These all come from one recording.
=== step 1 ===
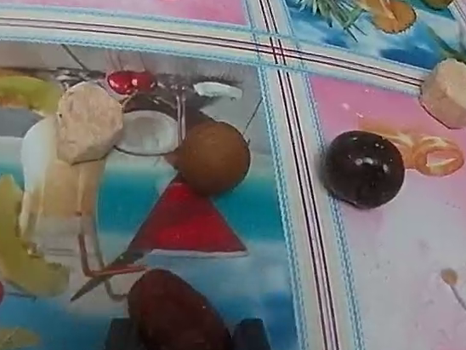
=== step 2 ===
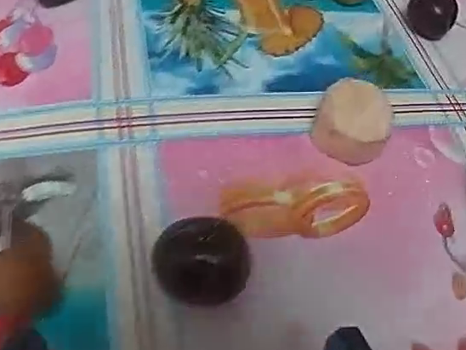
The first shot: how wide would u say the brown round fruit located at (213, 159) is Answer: That'd be about 2.2 cm.
